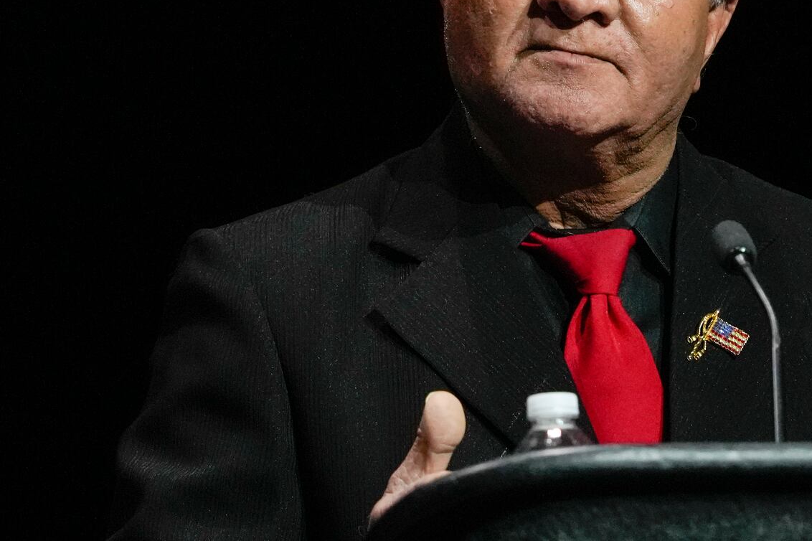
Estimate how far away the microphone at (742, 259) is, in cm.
393.4
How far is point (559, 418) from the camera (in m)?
3.819
